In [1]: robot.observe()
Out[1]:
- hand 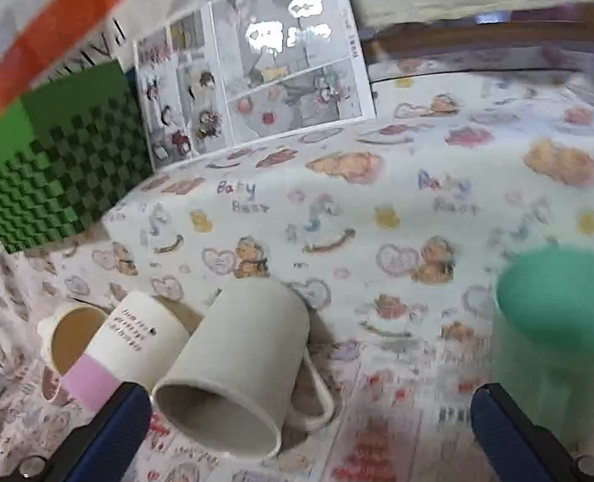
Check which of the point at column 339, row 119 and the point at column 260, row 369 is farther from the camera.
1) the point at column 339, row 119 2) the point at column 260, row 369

1

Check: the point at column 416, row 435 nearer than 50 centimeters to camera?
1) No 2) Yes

2

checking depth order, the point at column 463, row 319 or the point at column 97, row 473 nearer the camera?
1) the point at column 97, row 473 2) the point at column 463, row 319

1

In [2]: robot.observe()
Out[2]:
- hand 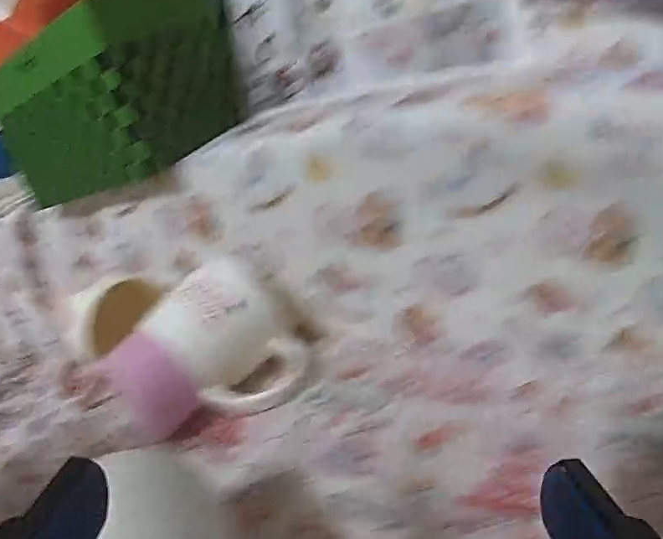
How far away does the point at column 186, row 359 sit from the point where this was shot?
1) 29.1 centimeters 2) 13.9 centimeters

1

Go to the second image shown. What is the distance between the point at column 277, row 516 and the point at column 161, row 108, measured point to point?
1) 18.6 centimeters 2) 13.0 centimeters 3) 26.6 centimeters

3

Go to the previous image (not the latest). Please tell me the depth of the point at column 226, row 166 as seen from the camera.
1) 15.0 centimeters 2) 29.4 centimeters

2

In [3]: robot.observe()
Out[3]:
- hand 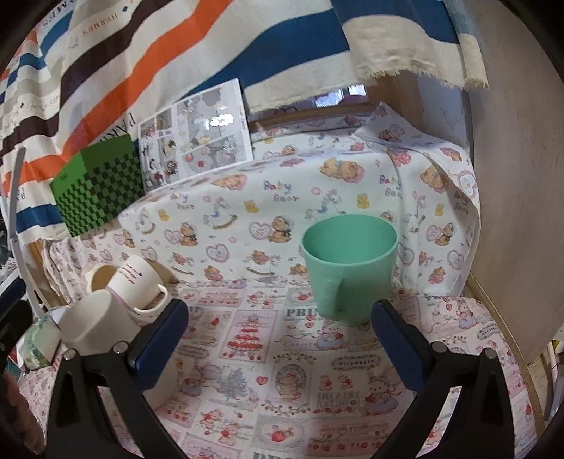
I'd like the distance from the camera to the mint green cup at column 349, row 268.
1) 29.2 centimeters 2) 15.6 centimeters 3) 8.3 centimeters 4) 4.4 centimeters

2

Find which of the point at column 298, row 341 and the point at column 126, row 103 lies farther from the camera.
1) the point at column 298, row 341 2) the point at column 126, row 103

2

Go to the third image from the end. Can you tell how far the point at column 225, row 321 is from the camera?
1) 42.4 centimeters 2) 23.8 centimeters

2

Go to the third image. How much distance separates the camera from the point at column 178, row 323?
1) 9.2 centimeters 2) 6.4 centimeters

1

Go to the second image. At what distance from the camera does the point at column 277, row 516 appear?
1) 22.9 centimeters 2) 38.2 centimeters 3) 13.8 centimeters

1

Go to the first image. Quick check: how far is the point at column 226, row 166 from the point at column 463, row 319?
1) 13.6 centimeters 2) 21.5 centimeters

2

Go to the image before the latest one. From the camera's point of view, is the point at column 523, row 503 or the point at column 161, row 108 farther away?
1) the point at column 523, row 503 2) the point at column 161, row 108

2

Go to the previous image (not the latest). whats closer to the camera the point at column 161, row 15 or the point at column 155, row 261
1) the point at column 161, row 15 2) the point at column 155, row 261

1

